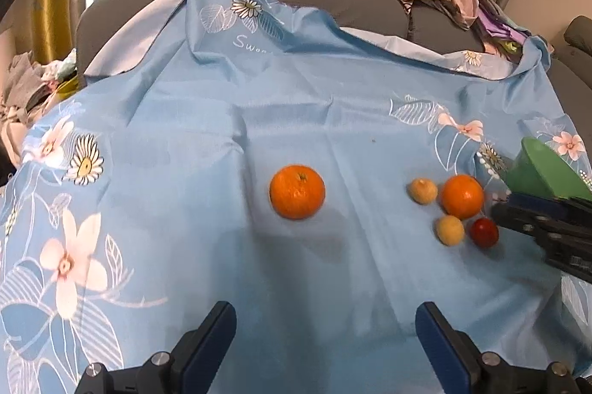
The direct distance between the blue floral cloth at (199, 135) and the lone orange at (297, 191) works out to 10.2 centimetres.
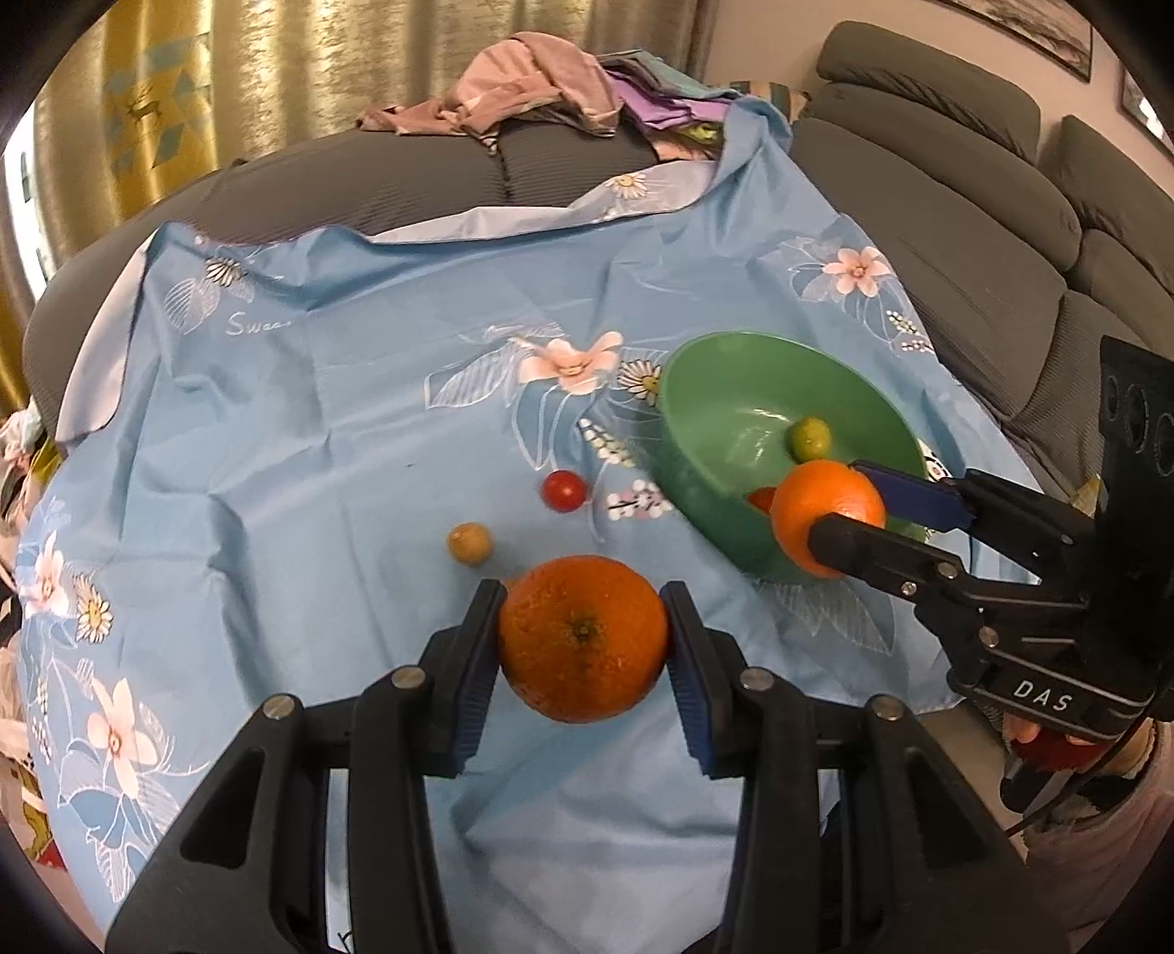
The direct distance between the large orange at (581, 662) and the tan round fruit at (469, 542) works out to 18.6 centimetres.
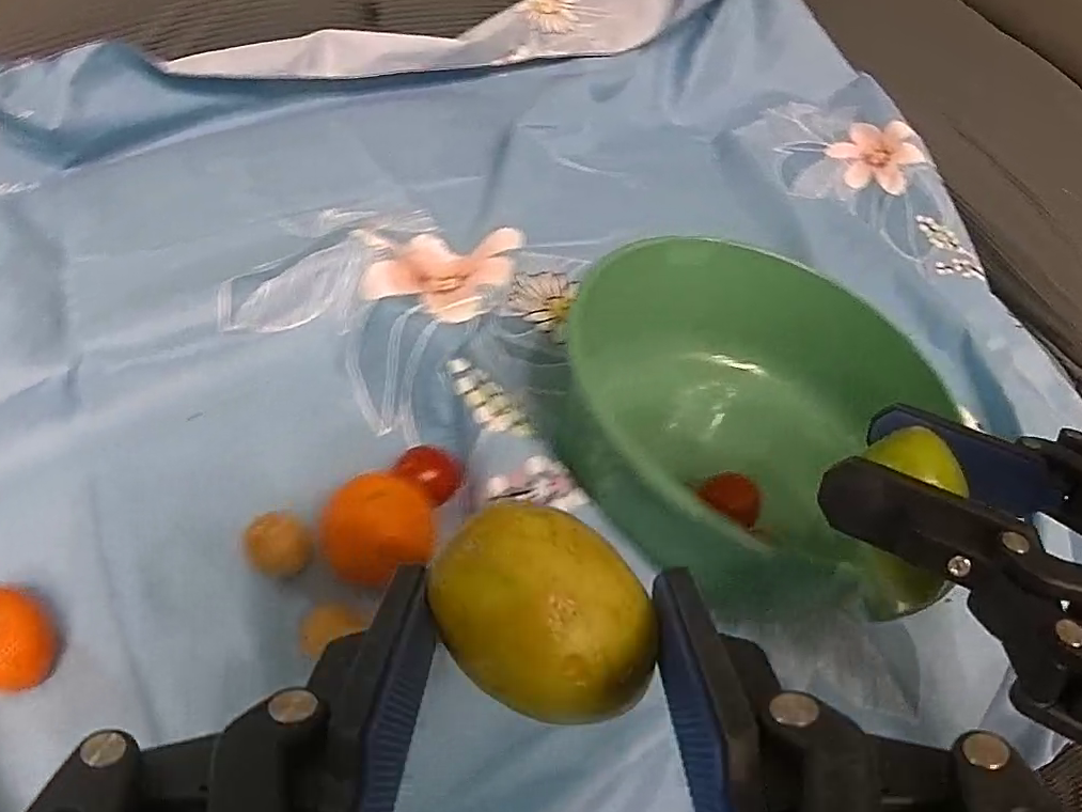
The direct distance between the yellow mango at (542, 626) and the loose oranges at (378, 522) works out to 14.9 centimetres.
